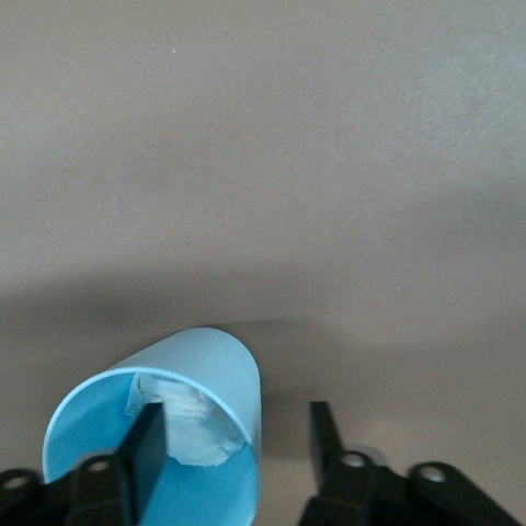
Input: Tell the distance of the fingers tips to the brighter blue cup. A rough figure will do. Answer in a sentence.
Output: From the end effector fingertips to the brighter blue cup it is 3 cm.
